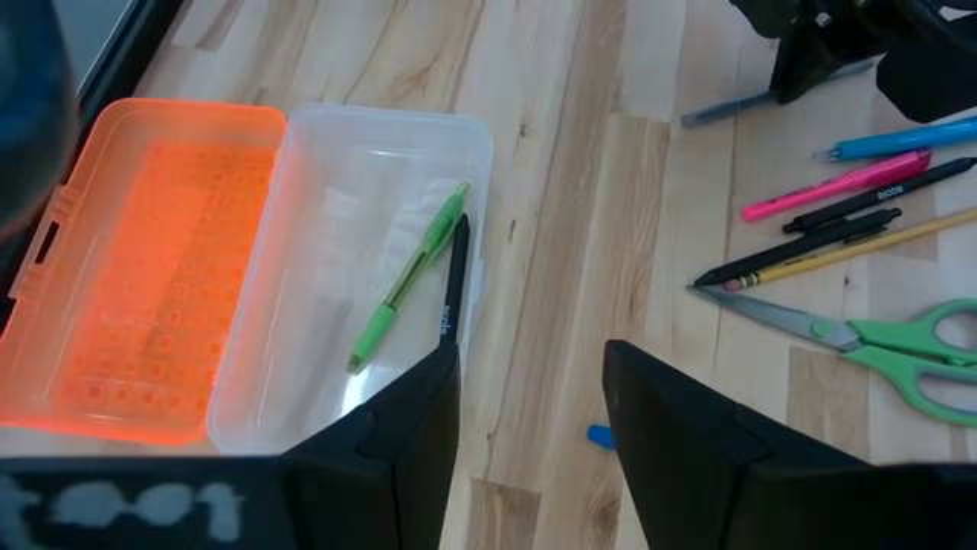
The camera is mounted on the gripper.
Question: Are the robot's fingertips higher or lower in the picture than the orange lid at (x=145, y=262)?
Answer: lower

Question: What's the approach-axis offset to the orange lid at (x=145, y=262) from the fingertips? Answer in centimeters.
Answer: approx. 21 centimeters

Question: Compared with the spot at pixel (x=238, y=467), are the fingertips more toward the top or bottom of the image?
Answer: top

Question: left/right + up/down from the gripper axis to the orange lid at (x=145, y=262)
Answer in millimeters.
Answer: 241 millimeters left, 45 millimeters down

